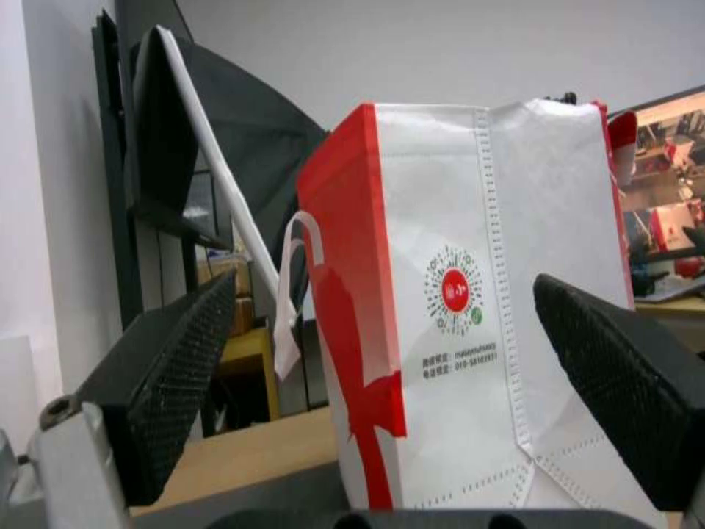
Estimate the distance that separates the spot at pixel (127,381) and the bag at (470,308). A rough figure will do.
approx. 210 millimetres
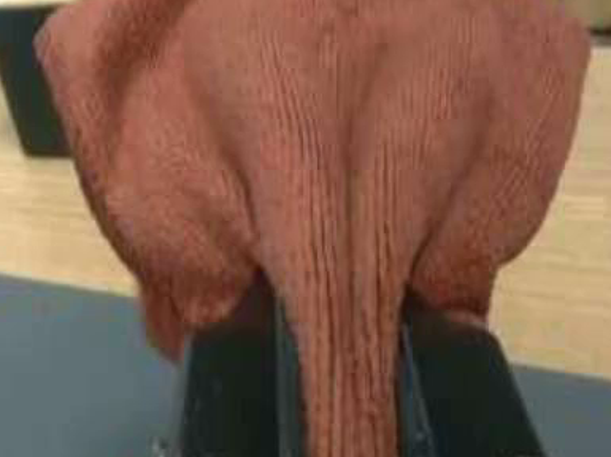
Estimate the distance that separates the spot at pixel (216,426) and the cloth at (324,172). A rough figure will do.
approx. 41 millimetres
